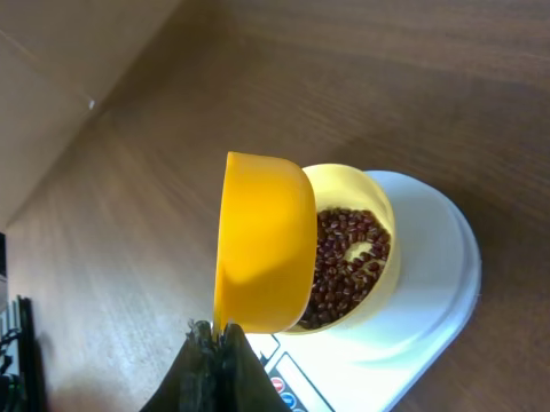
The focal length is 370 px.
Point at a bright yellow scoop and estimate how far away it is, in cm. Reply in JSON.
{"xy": [267, 232], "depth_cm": 11.0}
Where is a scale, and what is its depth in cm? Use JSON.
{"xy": [334, 372], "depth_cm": 25.1}
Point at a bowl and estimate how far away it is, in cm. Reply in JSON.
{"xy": [344, 188], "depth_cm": 26.6}
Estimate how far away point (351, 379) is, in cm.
24.2
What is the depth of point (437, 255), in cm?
23.0
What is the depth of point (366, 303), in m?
0.209
